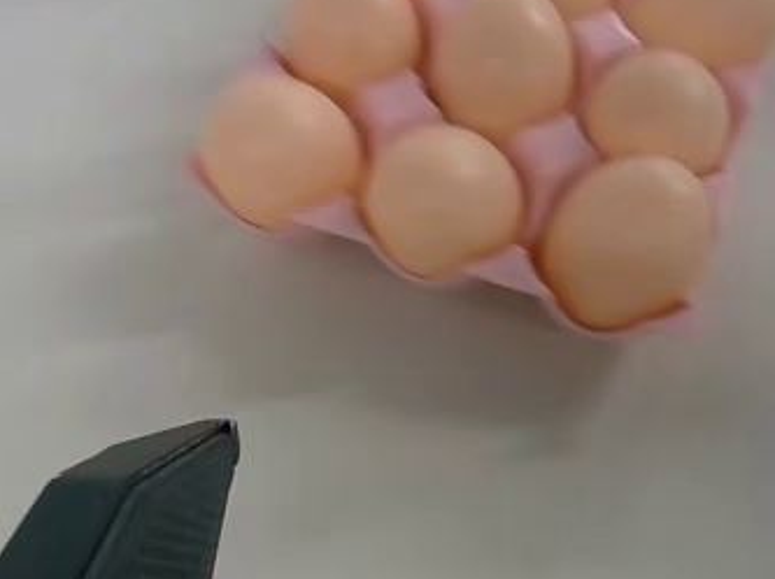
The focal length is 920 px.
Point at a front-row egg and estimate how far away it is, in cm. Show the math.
Position in the image: (280, 149)
Edges: (222, 95), (326, 199)
Apparent size = sqrt((326 - 222)^2 + (199 - 95)^2) = 147 px
Real size: about 3.5 cm
Depth = focal length * real size / apparent size = 920 * 3.5 / 147 = 21.9 cm
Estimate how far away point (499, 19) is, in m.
0.244
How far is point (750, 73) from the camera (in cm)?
26.2
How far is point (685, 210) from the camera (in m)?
0.219
